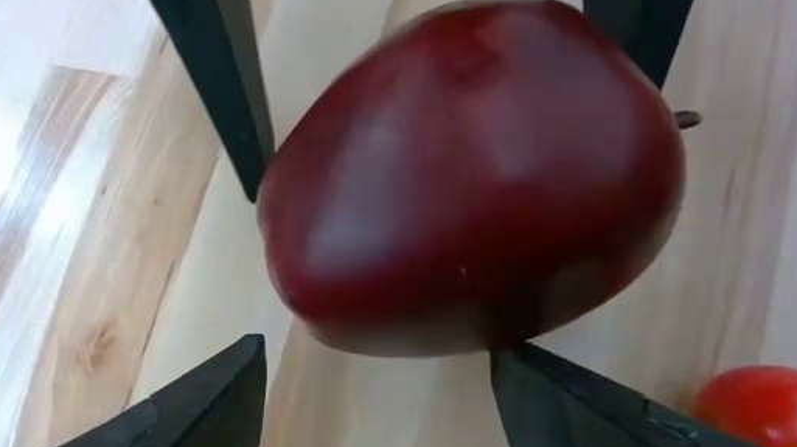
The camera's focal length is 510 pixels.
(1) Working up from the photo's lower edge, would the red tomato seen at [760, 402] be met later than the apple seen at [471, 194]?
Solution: no
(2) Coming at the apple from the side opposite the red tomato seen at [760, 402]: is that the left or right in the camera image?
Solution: left
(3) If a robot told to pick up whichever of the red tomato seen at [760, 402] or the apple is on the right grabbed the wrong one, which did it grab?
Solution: the apple
